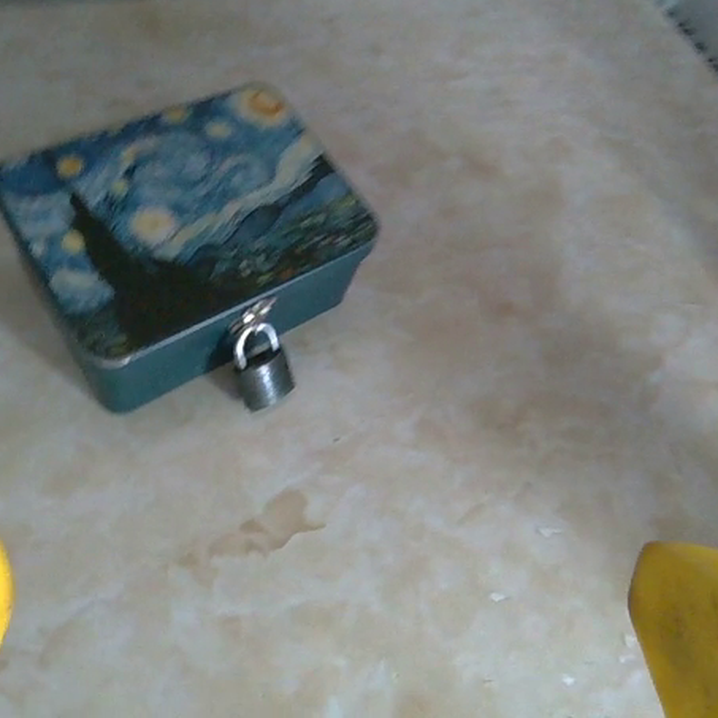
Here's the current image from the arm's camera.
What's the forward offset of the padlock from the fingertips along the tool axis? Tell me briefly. Roughly 0.238 m.
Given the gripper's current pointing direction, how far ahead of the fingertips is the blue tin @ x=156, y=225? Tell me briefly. I'd say 0.242 m.
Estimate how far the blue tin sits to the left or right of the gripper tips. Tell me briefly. Just about 0.084 m to the left.
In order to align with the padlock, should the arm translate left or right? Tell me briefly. Hmm, left.
